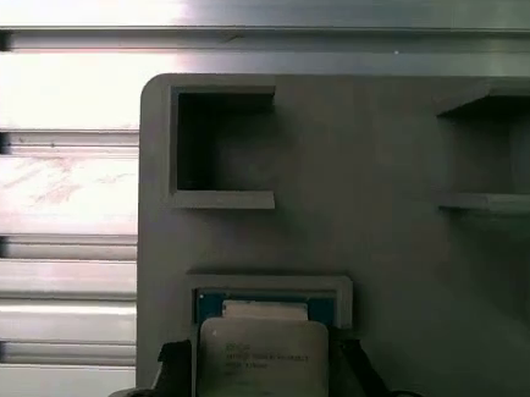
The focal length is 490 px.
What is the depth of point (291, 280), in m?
0.165
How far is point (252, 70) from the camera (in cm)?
18.5
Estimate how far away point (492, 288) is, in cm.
17.4
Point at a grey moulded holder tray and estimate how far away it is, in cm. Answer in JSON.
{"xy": [524, 142], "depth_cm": 16.5}
